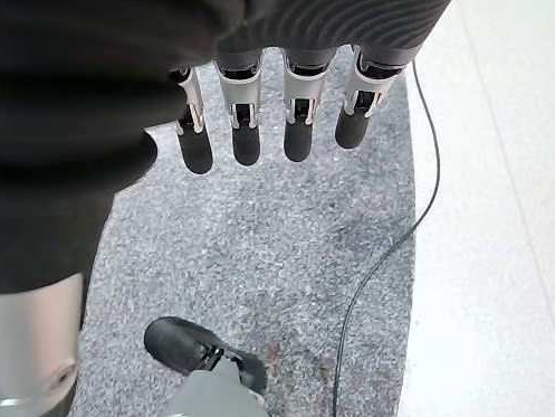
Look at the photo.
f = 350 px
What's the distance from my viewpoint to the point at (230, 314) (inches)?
22.3 in
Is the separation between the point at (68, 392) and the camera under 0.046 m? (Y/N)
N
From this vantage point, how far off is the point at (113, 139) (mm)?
62 mm
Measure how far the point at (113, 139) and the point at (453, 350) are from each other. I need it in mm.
661 mm
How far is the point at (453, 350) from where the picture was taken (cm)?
58.2 cm
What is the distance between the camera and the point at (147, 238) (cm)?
59.7 cm
